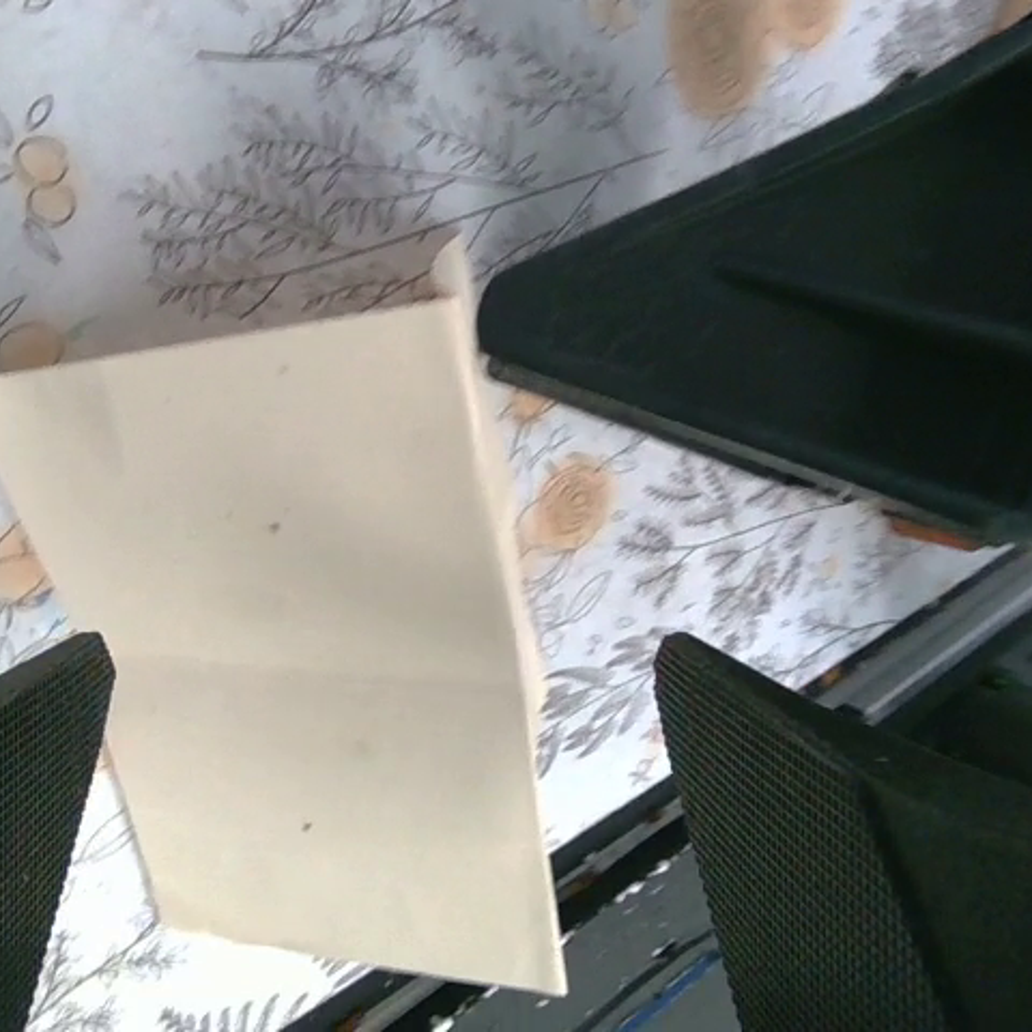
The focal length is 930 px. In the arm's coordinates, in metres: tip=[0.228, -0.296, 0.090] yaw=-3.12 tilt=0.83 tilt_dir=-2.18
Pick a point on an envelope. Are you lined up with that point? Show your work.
Envelope: pixel (259, 482)
Where the gripper would land if it went straight down: (323, 606)
Error right in the image ~ -0.009 m
Error up in the image ~ 0.022 m
Image right, in the arm's axes = (cos(yaw), sin(yaw)) = (cos(-3.12), sin(-3.12)) = (-1.000, -0.022)
Image up, in the arm's axes = (-sin(yaw), cos(yaw)) = (0.022, -1.000)
Move = error right * image right + error up * image up = -0.009 * (-1.000, -0.022) + 0.022 * (0.022, -1.000) = (0.009, -0.022) m
Target = tip + move = (0.228, -0.296) + (0.009, -0.022) = (0.237, -0.318) m
Length of the move = sqrt(0.009**2 + (-0.022)**2) = 0.024 m
Lined up (within 0.02 m)? 0.024 >= 0.02, so no
